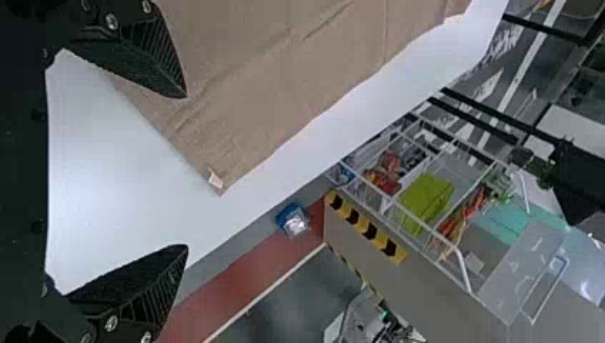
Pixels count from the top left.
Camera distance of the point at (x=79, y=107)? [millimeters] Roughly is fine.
About 294 mm
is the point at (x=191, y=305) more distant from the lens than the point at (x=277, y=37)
Yes
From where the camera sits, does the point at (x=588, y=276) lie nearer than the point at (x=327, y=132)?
No
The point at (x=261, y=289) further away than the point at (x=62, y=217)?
Yes
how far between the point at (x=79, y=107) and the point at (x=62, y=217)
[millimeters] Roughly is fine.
About 135 mm
